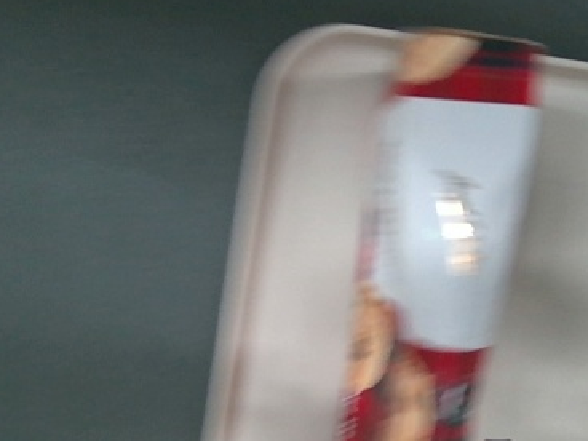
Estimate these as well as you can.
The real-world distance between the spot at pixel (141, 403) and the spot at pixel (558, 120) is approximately 222 millimetres.
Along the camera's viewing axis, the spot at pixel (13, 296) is 291 millimetres out.
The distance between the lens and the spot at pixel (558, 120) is 254 millimetres.
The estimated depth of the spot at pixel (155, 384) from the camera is 283 millimetres.
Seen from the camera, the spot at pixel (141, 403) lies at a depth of 284 millimetres.
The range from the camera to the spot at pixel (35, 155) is 287 millimetres.
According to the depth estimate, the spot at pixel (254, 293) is 274 millimetres from the camera.
